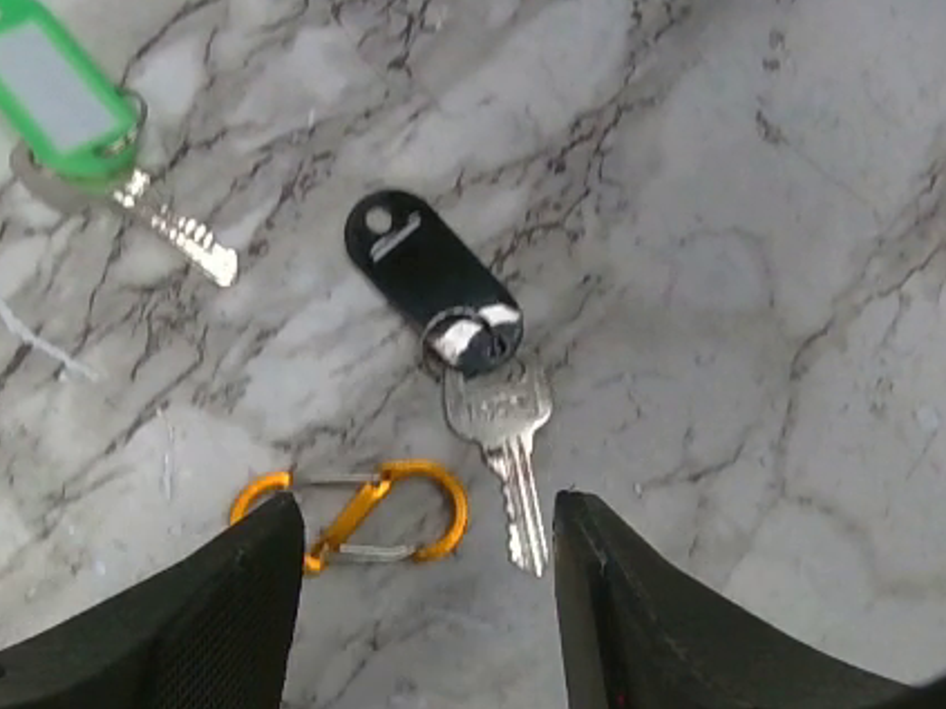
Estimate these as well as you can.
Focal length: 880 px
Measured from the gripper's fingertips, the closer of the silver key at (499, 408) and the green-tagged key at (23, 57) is the silver key.
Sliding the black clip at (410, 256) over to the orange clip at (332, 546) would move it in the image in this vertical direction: down.
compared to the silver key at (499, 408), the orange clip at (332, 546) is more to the left in this shot.
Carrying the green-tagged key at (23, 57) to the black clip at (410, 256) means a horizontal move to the right in the frame.
